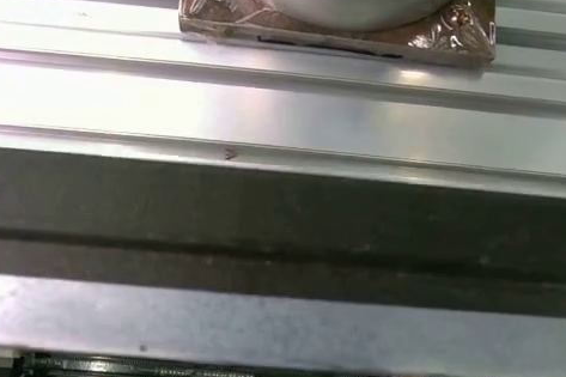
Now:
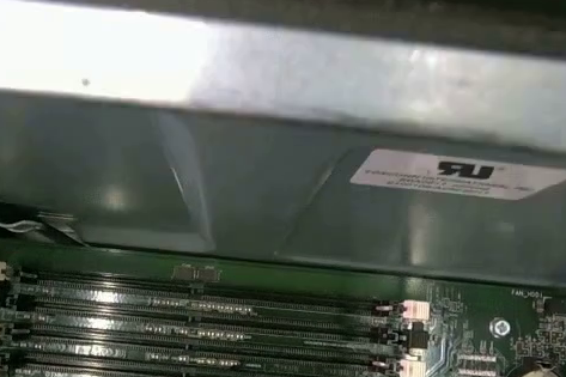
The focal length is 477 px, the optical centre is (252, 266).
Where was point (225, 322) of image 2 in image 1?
out of view
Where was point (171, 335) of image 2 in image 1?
out of view
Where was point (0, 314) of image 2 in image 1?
out of view
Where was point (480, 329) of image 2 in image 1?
out of view
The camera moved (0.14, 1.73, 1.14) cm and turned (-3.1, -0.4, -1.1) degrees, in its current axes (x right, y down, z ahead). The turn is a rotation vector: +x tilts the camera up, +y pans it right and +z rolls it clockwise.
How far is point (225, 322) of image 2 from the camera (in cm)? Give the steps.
Match in image 1: out of view, so can't triangulate
Depth by eye ≈ 17.6 cm
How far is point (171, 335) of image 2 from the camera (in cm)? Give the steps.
Match in image 1: out of view, so can't triangulate
Depth by eye ≈ 17.5 cm
